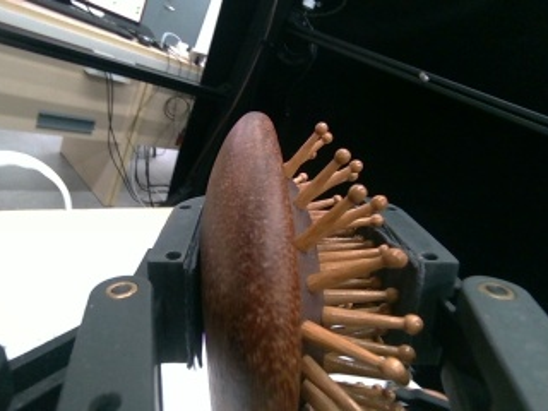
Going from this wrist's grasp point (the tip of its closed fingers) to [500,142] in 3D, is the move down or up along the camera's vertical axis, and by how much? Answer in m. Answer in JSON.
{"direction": "up", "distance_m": 0.174}

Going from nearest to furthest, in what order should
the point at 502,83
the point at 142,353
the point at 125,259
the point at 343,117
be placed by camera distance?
the point at 142,353, the point at 125,259, the point at 502,83, the point at 343,117

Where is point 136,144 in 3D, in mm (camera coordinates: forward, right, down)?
(1602, -612, -269)

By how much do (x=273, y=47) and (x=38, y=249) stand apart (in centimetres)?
121.5

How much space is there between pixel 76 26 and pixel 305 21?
31.30 inches

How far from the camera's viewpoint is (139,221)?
52.4 centimetres

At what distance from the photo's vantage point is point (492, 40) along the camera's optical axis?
1034 millimetres

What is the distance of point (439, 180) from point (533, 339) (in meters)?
1.171

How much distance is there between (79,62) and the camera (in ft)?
3.163

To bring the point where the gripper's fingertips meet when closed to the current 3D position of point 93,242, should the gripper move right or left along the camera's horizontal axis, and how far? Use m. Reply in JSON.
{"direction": "left", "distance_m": 0.220}

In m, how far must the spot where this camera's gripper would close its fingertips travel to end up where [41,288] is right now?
0.326

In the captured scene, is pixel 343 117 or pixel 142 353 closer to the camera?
pixel 142 353

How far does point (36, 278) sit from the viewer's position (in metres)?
0.347

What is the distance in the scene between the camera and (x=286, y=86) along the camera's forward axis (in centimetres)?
147.2

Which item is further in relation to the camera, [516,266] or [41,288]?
[516,266]

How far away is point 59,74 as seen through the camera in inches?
48.15

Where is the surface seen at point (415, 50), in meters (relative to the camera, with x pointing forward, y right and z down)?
(1.153, 0.424, -0.468)

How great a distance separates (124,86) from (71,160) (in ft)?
2.257

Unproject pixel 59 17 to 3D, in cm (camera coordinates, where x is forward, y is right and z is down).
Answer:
(116.6, -71.0, -61.9)

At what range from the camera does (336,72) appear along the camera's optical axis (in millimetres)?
1353

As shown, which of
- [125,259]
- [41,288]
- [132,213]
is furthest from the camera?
[132,213]

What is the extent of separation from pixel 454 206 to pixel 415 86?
1.247ft

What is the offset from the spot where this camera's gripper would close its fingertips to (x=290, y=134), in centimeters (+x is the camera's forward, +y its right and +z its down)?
(139.2, 6.1, -29.3)

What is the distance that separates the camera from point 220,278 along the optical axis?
7.4cm

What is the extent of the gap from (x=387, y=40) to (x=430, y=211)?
1.831 feet

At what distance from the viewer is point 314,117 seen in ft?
4.704

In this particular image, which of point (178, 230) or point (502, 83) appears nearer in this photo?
point (178, 230)
